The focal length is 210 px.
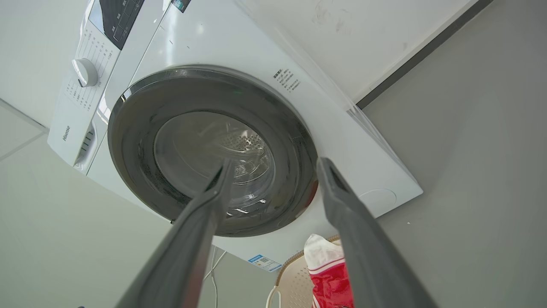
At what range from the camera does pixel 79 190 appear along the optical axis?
109.8 centimetres

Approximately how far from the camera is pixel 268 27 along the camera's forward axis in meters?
0.410

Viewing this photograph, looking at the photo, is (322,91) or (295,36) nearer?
(322,91)

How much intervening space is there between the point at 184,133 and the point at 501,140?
0.794 metres

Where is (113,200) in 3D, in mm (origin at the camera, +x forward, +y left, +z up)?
(1180, 890, -273)

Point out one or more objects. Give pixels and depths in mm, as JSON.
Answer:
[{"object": "door", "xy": [133, 141], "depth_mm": 476}]

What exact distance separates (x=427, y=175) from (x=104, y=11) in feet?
2.800

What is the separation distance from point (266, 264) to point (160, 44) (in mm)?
764

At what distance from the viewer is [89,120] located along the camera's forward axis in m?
0.485

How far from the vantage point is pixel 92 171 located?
567 millimetres

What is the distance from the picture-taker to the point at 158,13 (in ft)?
1.161

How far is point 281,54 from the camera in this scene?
0.376m

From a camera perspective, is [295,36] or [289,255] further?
[295,36]

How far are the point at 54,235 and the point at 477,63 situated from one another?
6.029 ft

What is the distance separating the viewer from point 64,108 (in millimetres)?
480

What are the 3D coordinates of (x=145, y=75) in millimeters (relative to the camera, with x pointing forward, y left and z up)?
(414, 247, 151)

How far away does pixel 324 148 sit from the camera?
48.4cm

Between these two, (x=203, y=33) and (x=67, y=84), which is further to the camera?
(x=67, y=84)
